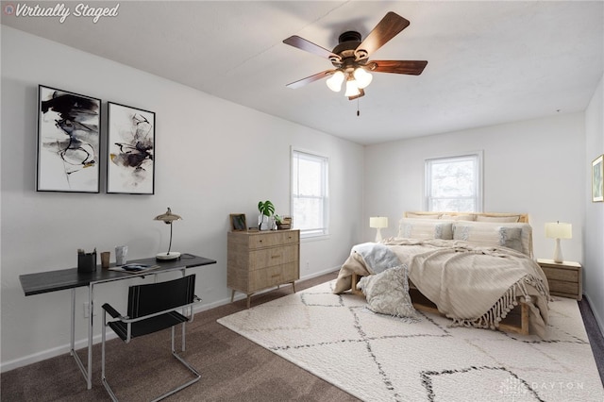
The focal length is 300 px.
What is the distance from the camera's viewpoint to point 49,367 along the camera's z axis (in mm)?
2361

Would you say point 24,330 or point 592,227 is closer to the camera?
point 24,330

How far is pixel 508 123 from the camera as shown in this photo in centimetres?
490

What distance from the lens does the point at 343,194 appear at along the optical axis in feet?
19.9

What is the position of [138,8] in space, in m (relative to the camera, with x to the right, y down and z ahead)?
(-1.16, -1.37, 2.11)

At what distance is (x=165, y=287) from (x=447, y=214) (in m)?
4.80

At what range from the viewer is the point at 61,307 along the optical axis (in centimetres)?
258

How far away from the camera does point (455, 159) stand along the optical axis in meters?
5.48

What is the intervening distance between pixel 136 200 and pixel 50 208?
69 centimetres

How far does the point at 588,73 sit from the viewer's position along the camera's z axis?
305cm

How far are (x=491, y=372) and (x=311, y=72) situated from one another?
3.06 metres

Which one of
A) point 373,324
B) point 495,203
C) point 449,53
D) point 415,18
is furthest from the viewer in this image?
point 495,203

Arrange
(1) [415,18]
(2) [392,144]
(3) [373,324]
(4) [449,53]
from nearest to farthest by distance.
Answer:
(1) [415,18], (4) [449,53], (3) [373,324], (2) [392,144]

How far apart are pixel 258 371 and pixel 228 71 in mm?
2816

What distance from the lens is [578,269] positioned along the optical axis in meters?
3.94

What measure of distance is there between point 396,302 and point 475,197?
9.72ft

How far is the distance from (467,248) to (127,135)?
409 cm

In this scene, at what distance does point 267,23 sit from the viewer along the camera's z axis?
88.9 inches

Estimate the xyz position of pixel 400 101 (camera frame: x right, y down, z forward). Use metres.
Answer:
(1.28, -1.30, 3.87)

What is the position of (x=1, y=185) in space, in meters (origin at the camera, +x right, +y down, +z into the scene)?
(-2.33, -0.12, 2.30)

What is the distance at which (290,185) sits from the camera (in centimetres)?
482

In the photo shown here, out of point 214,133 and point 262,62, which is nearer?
point 262,62

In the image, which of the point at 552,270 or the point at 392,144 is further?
the point at 392,144
